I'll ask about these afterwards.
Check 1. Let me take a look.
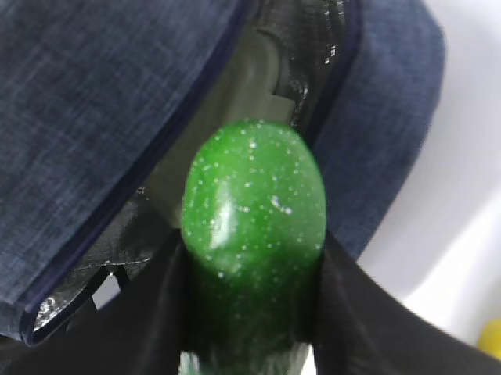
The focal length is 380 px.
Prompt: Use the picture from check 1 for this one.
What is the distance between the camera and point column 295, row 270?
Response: 9.0 centimeters

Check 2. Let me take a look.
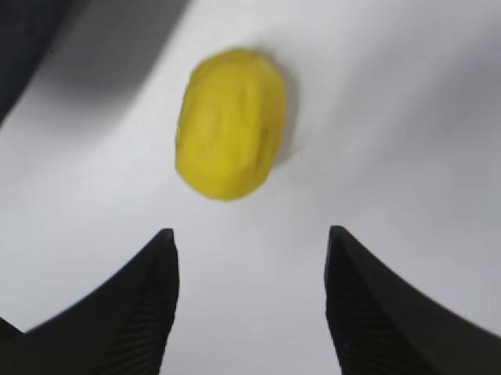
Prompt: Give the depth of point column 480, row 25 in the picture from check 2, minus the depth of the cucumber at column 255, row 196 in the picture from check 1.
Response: 8.2 centimeters

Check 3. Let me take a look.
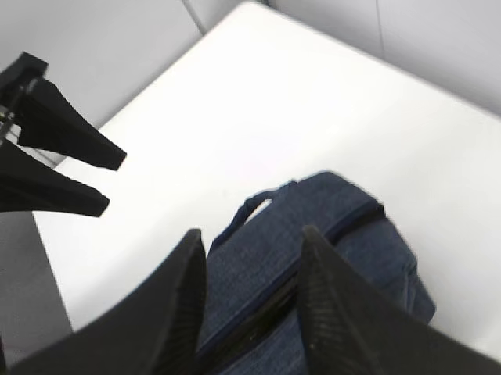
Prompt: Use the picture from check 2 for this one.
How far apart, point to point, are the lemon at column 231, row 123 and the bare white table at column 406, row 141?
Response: 9.0 centimeters

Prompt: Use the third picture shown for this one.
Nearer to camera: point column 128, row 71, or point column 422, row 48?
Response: Point column 422, row 48

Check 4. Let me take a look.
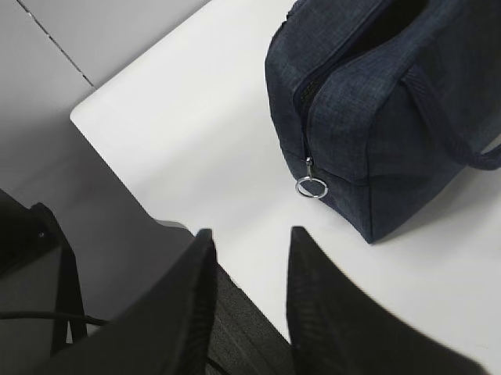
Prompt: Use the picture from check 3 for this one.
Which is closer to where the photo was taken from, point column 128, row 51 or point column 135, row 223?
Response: Point column 135, row 223

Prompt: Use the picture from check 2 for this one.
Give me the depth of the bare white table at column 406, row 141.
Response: 19.1 centimeters

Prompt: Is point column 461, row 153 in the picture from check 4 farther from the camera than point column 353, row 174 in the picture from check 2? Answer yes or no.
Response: Yes

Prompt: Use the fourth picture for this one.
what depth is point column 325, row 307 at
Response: 7.6 centimeters

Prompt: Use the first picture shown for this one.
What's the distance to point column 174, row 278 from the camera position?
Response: 8.8 centimeters

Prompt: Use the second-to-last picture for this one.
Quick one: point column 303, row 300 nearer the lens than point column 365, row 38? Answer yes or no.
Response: Yes

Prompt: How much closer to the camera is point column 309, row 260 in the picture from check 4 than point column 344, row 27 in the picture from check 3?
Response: 57.7 centimeters

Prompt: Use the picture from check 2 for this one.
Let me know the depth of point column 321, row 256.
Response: 22.1 centimeters

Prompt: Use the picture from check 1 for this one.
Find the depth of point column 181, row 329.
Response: 9.5 centimeters

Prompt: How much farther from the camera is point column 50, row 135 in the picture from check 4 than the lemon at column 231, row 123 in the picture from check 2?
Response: 64.0 centimeters

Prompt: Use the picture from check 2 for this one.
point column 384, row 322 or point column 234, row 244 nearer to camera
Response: Point column 384, row 322

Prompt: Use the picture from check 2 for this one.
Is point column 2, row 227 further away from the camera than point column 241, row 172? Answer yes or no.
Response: Yes

